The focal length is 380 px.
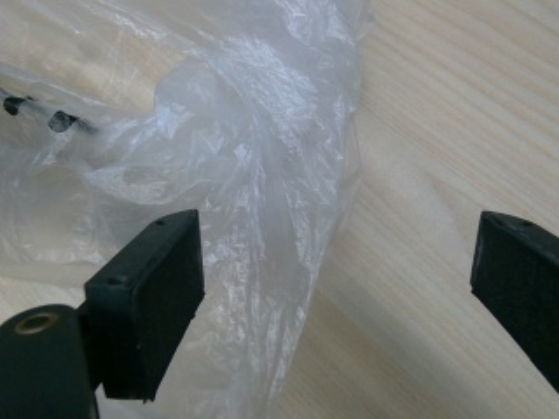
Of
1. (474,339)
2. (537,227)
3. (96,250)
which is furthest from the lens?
(96,250)

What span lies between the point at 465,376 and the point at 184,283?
11.7cm

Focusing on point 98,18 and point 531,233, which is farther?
point 98,18

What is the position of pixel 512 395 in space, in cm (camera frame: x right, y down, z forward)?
(8.8, 7.0, 13.6)

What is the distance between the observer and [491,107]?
16.9cm

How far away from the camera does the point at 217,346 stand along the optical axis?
0.484 feet

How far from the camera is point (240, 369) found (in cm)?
15.0

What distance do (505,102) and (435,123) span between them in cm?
3.5

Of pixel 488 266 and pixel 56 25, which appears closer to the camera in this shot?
pixel 488 266

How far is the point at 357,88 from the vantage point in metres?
0.179

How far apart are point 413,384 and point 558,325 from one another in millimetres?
86

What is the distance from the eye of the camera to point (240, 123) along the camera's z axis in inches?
7.04

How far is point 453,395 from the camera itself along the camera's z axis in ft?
0.457

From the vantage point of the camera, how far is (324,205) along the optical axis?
0.164 metres

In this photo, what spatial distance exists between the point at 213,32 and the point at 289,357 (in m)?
0.161

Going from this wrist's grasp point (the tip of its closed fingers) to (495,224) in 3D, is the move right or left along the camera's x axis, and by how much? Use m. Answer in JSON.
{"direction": "right", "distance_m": 0.035}

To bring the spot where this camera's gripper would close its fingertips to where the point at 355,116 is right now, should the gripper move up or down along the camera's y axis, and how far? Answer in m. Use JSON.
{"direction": "up", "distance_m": 0.050}

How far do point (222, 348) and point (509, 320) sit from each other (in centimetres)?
10.2

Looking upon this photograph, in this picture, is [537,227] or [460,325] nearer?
[537,227]

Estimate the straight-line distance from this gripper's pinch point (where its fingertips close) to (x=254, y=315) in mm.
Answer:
61

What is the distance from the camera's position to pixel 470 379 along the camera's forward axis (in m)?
0.140

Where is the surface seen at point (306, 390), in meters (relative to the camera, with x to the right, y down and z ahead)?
(0.011, 0.070, 0.147)

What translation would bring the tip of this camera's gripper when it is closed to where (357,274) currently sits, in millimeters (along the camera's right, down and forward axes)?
(16, 21, 45)

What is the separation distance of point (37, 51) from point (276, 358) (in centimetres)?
19.9

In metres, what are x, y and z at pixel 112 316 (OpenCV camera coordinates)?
(-0.028, 0.018, 0.066)

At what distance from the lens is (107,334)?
6.7 centimetres

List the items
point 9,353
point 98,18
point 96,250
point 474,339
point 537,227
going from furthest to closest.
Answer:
point 98,18 → point 96,250 → point 474,339 → point 537,227 → point 9,353
